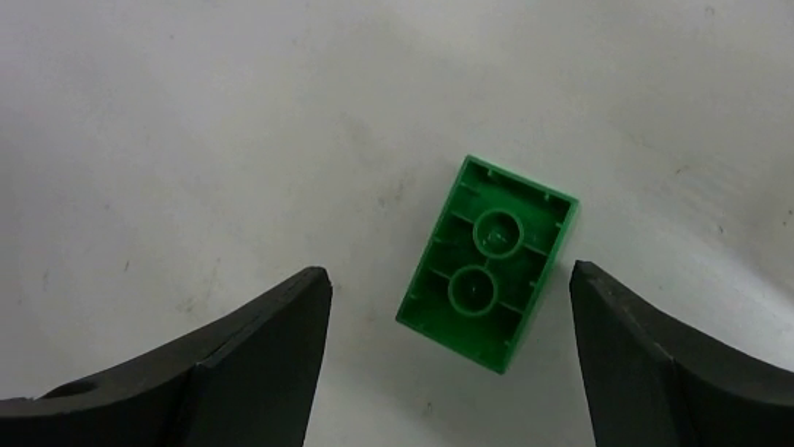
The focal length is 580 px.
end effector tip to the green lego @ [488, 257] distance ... 11 millimetres.
